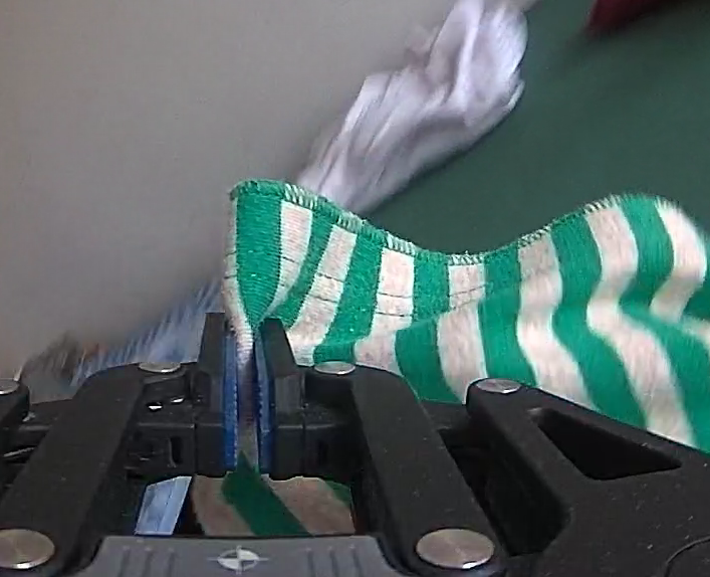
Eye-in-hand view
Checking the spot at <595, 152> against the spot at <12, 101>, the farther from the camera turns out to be the spot at <12, 101>.
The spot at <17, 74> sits 82.0cm from the camera.
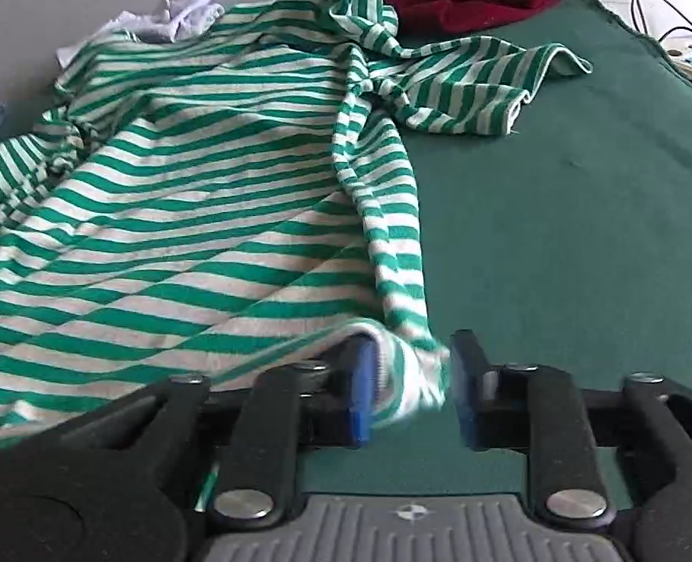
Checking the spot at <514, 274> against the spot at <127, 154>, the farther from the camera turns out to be the spot at <127, 154>.
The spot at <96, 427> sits 7.9cm from the camera.
